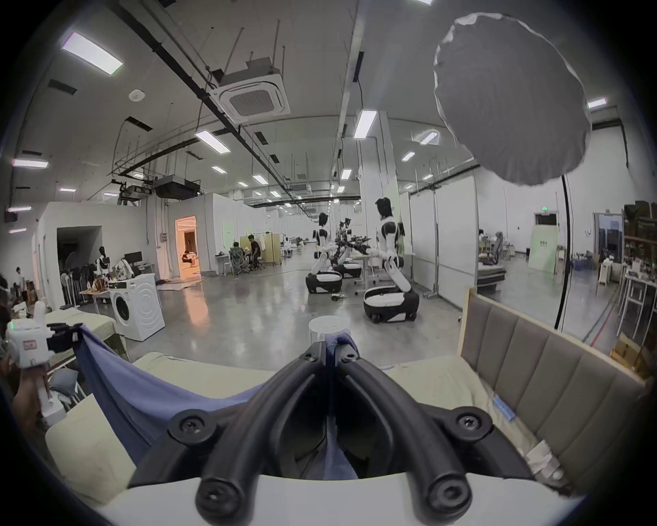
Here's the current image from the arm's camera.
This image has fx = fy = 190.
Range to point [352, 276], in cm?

504.6 centimetres

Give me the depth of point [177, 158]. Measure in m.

5.297 metres

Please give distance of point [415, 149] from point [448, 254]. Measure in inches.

255.4 inches

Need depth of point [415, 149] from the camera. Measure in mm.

6777 millimetres

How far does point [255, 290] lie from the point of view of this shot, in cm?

439.0 centimetres

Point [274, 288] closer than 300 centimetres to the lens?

No

